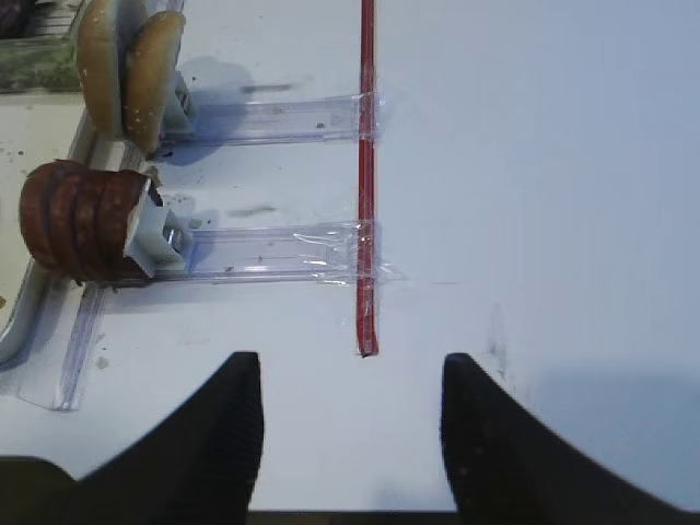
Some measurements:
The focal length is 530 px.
**Question:** how far away is the spot at pixel [43, 49] from the spot at pixel [534, 236]
(Unit: mm)
**Answer:** 371

**Question:** Now determine: the spot at pixel [613, 305] or the spot at pixel [356, 91], which is farther from the camera?
**Answer:** spot at pixel [356, 91]

**Question:** How far does the camera sit from the spot at pixel [238, 228]? (Unit: mm)
**Answer:** 341

**Question:** 200 millimetres — is the spot at pixel [534, 236] closer than that to the camera? Answer yes or no.
**Answer:** no

**Question:** Who is nearer to the camera, the spot at pixel [633, 195] or the spot at pixel [485, 426]?
**Answer:** spot at pixel [485, 426]

**Question:** Estimate the camera's range to the spot at pixel [43, 49]. (Unit: mm)
**Answer:** 395

**Question:** Could you work out the distance between the spot at pixel [356, 91] and the spot at pixel [485, 426]? (Unit: mm)
**Answer:** 338

